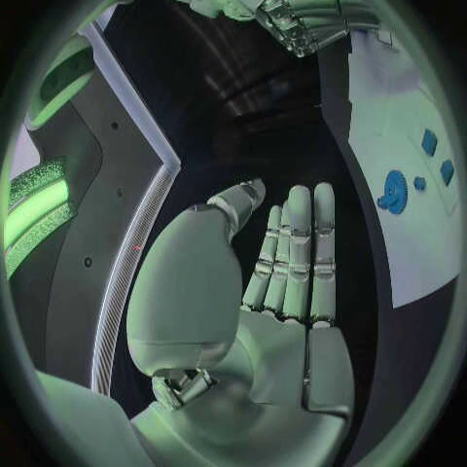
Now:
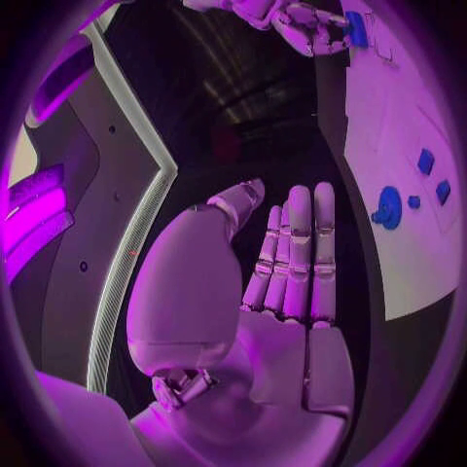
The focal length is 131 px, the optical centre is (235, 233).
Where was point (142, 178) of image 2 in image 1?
[145, 174]
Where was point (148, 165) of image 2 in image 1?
[151, 161]
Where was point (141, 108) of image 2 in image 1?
[143, 104]
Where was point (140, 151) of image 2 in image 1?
[143, 147]
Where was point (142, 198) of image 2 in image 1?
[145, 194]
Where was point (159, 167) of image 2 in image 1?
[162, 162]
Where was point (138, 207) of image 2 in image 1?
[141, 203]
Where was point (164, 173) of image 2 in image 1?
[168, 168]
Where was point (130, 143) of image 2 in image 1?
[133, 139]
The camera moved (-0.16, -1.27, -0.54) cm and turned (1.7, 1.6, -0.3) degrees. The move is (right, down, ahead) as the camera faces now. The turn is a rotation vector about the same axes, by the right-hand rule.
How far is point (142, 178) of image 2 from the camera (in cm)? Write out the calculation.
Match in image 1: (145, 174)
Lens distortion: too large to triangulate
Estimated depth ~ 136.3 cm
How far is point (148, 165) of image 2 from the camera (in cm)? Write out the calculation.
Match in image 1: (151, 161)
Lens distortion: too large to triangulate
Estimated depth ~ 139.9 cm
